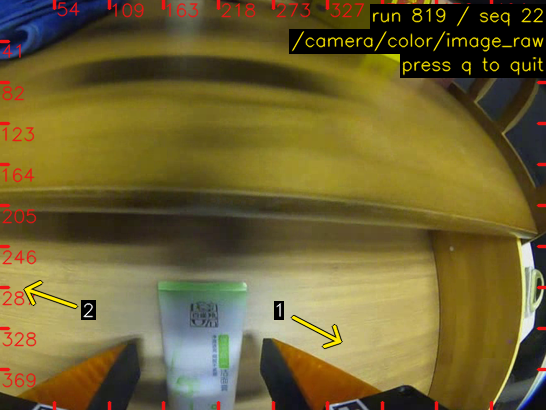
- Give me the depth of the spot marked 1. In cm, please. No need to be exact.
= 15
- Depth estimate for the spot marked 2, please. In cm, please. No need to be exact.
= 10
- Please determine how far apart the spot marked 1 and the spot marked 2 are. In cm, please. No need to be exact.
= 21
